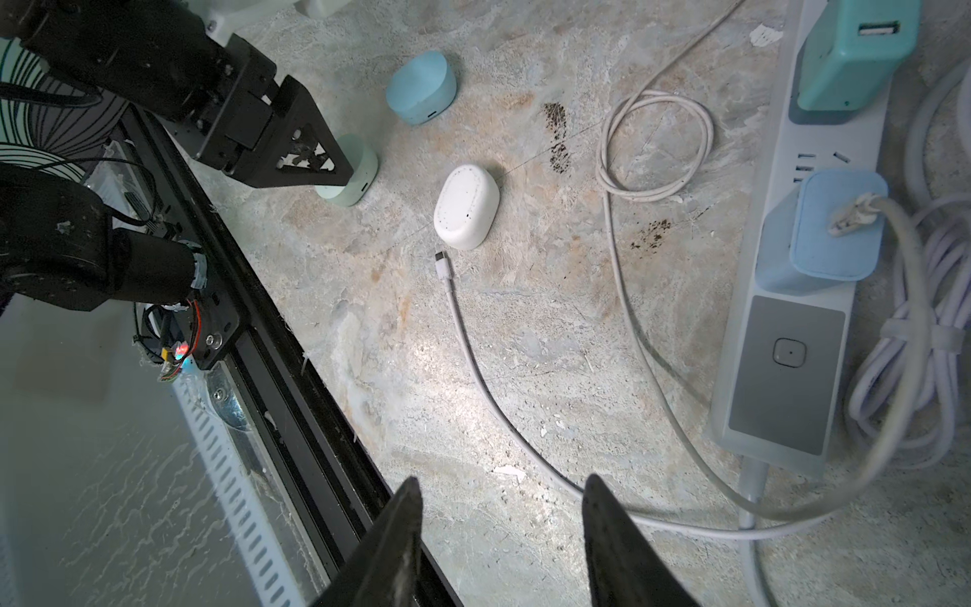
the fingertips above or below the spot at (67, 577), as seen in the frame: above
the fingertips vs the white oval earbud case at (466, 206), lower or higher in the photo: lower
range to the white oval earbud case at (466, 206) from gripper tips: 18.9 cm
